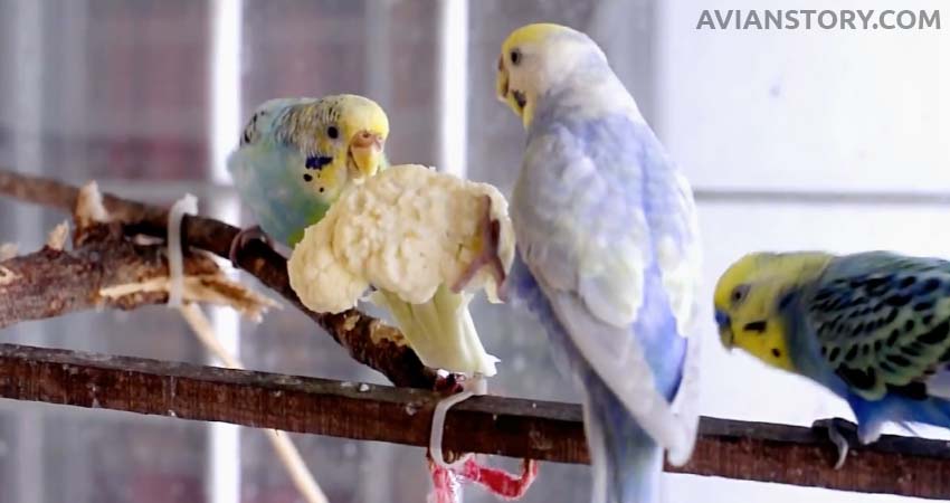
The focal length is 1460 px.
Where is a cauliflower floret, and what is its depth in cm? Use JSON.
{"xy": [412, 258], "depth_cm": 41.3}
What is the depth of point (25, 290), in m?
0.532
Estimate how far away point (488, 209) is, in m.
0.415
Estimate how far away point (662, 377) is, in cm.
38.1
